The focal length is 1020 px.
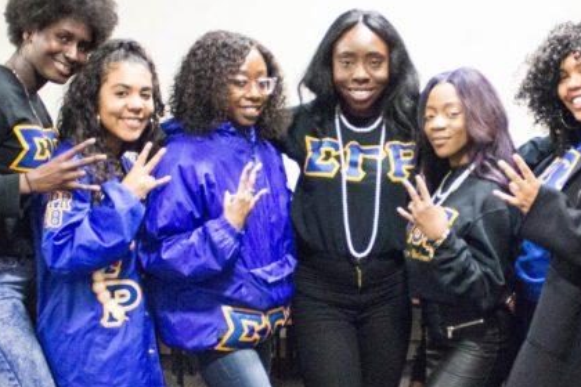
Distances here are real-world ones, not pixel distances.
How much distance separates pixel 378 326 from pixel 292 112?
0.61m

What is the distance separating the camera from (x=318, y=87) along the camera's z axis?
8.67ft

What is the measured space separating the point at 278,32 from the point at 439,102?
361 cm

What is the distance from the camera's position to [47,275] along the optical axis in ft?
7.96

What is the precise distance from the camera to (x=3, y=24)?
6129 millimetres

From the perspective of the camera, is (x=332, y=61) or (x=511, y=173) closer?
(x=511, y=173)

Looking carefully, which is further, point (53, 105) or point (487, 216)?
point (53, 105)

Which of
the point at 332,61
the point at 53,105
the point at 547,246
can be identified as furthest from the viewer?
the point at 53,105

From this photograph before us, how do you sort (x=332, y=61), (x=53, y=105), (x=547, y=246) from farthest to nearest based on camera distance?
(x=53, y=105) > (x=332, y=61) > (x=547, y=246)

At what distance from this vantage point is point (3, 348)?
2420 mm

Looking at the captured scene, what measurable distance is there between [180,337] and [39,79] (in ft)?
2.38

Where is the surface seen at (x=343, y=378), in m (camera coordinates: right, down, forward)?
(0.13, 0.46, 2.50)

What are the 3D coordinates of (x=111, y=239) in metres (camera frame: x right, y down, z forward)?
(-0.39, 0.10, 2.31)

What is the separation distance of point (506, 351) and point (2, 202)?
122 centimetres

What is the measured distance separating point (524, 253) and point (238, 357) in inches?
29.3

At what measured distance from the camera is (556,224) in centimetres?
217

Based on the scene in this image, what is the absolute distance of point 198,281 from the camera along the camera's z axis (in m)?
2.47

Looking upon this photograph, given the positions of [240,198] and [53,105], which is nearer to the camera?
[240,198]

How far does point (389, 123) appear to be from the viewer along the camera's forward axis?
103 inches

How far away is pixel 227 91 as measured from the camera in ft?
8.35

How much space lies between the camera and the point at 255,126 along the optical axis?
104 inches

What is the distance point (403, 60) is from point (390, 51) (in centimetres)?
5

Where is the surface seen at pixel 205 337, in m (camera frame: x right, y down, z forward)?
(-0.20, 0.35, 2.47)
